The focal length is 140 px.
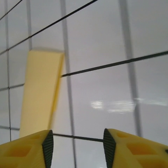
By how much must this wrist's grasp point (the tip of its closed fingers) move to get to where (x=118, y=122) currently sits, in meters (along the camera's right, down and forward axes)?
(0.048, 0.013, 0.084)

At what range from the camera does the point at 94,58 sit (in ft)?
0.657

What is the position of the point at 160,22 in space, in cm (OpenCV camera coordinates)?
(8.3, -6.7, 15.5)

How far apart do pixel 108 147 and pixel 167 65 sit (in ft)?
0.380

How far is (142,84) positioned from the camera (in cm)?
16.3

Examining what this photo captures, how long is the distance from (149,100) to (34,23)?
0.260 meters

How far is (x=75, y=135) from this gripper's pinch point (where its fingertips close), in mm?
129

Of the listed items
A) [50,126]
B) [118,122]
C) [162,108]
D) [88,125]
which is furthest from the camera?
[50,126]

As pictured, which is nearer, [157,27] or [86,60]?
[157,27]

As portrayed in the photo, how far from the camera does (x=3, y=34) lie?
0.364 metres

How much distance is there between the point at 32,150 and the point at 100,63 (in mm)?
151

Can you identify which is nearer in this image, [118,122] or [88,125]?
[118,122]

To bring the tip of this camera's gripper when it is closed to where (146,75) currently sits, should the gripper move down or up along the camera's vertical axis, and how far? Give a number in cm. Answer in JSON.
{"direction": "up", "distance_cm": 4.5}

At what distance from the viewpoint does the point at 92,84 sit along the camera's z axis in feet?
0.656

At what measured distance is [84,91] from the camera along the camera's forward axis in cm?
20.7

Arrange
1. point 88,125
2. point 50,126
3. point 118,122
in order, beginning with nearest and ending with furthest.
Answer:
point 118,122 < point 88,125 < point 50,126

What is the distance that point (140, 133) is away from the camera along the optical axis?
162 mm

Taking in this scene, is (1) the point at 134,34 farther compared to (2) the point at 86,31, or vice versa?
(2) the point at 86,31

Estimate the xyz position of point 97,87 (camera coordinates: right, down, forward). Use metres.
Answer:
(0.019, 0.005, 0.195)

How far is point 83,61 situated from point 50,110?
10.8 cm

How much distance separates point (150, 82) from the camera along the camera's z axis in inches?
6.22

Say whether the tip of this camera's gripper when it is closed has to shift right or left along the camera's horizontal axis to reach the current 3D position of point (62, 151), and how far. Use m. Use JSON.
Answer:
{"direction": "left", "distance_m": 0.032}

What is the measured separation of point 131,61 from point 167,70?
0.126 ft

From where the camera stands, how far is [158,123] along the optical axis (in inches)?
5.99

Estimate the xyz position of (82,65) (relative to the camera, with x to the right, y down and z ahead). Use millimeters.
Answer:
(-3, -28, 211)

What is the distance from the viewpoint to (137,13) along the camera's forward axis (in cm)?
16.9

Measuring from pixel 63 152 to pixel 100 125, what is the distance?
88mm
